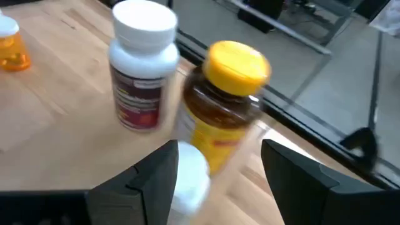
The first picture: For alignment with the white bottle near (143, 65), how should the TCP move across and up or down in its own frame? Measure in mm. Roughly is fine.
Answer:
The horizontal and vertical correction to target the white bottle near (143, 65) is 62 mm to the left and 33 mm up.
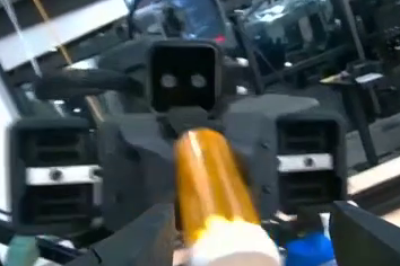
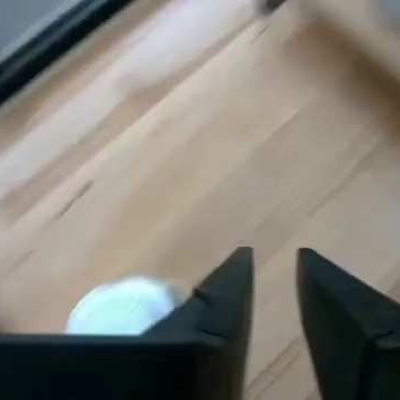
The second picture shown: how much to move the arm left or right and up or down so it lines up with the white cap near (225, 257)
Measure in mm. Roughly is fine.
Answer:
In the plane normal to the approach direction, the tool must move to align with the white cap near (225, 257) by 10 mm to the left and 4 mm down.
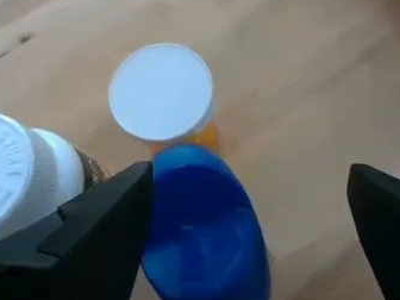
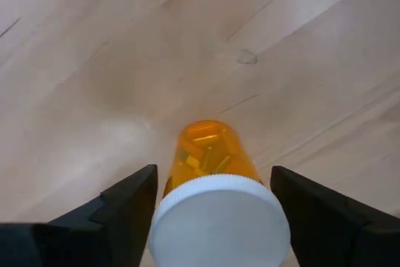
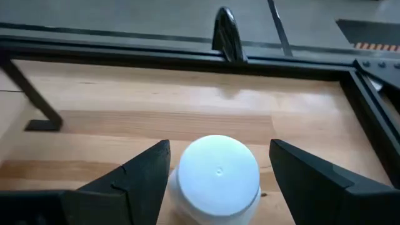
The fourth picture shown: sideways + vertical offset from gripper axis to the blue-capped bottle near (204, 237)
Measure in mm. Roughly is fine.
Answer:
To line the gripper up with the blue-capped bottle near (204, 237), it should move 16 mm to the left and 13 mm down.
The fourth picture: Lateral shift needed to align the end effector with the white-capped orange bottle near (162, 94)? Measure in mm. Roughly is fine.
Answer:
The arm's lateral step to align the jaws with the white-capped orange bottle near (162, 94) is 36 mm to the left.
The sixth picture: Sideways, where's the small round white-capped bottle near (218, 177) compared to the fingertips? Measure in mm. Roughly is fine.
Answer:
Seen from the wrist camera, the small round white-capped bottle near (218, 177) is offset from the fingertips by 3 mm to the left.
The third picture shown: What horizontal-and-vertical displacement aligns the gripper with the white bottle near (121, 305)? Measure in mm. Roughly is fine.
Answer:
Centering the claw on the white bottle near (121, 305) means moving it 70 mm to the left and 49 mm down.
